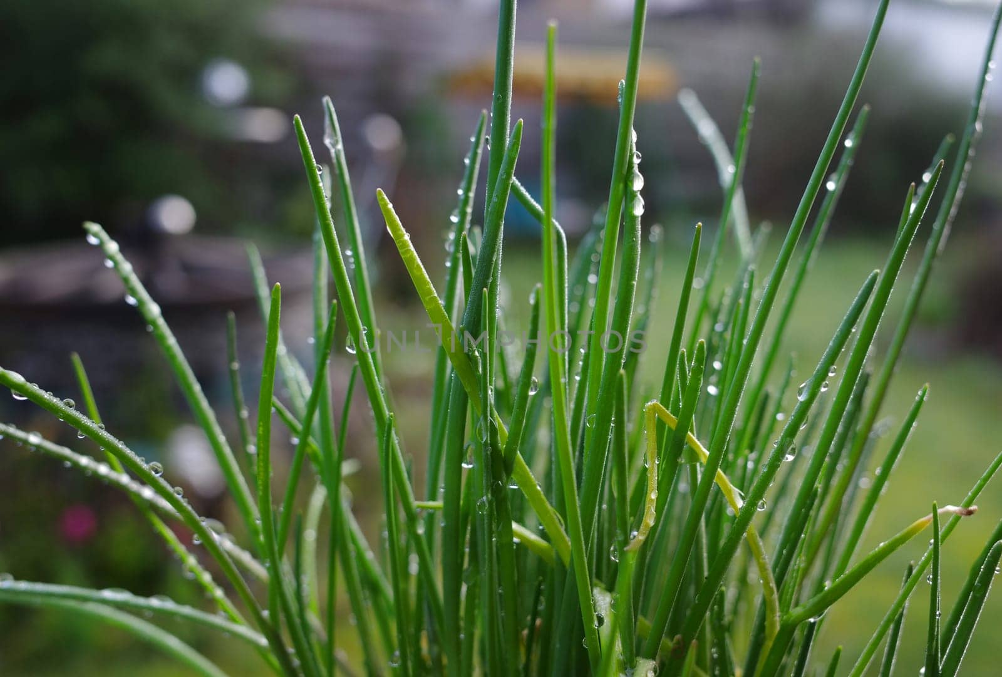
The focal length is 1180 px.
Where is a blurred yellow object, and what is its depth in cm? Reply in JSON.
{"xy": [571, 74], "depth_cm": 464.9}
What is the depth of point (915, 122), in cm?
504.1
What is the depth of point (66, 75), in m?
3.174
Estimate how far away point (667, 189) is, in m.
5.069
